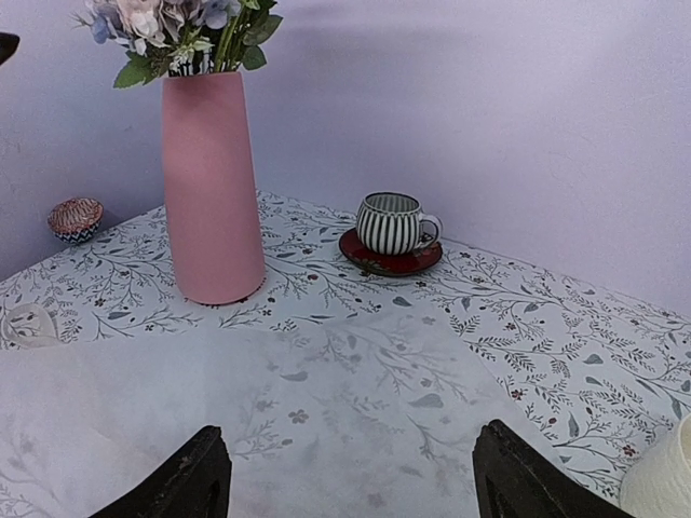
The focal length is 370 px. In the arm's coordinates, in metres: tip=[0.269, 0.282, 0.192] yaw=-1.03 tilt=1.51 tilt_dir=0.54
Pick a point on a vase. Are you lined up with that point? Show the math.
Vase: at (214, 229)
Spot straight below the gripper: below the picture
Offset right in the picture ≈ -0.145 m
Offset up in the picture ≈ 0.299 m
Picture right, in the arm's axes = (cos(yaw), sin(yaw)) = (cos(-1.03), sin(-1.03)) = (0.515, -0.857)
Picture up, in the arm's axes = (-sin(yaw), cos(yaw)) = (0.857, 0.515)
Move = offset right · picture right + offset up · picture up = -0.145 · (0.515, -0.857) + 0.299 · (0.857, 0.515) = (0.182, 0.278) m
Goal = tip + move = (0.269, 0.282) + (0.182, 0.278) = (0.451, 0.560) m
Distance to move = √(0.182² + 0.278²) = 0.332 m
Lined up (within 0.02 m)? 0.332 ≥ 0.02, so no
